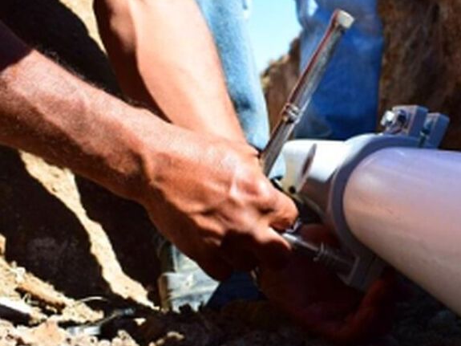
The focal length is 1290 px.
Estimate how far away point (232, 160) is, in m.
1.093
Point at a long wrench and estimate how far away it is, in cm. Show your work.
Position in the image: (293, 118)
Opposite edges: (305, 253), (337, 10)
Span in pixels = sqrt((337 - 305)^2 + (253 - 10)^2) = 245 px
True span ≈ 21.4 cm
Depth = focal length * true span / span in pixels = 1290 * 21.4 / 245 = 112.7 cm
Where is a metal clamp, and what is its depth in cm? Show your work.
Position in the image: (337, 174)
Opposite edges: (317, 250), (398, 107)
Span in pixels = sqrt((398 - 317)^2 + (250 - 107)^2) = 164 px
True span ≈ 14.7 cm
Depth = focal length * true span / span in pixels = 1290 * 14.7 / 164 = 115.6 cm
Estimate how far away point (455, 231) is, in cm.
88.5
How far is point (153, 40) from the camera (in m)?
1.256
